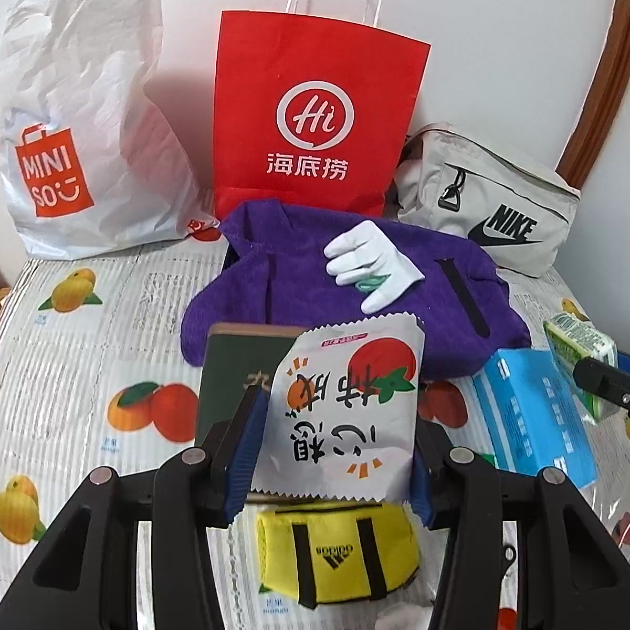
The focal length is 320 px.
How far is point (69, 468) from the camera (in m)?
0.172
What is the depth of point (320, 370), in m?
0.110
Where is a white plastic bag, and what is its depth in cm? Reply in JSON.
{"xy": [96, 174], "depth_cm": 22.0}
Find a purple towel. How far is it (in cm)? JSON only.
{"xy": [277, 282], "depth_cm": 33.7}
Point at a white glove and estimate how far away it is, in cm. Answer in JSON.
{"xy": [362, 254], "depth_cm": 34.9}
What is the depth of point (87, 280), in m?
0.291
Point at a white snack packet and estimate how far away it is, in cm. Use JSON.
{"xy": [342, 410], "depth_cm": 9.8}
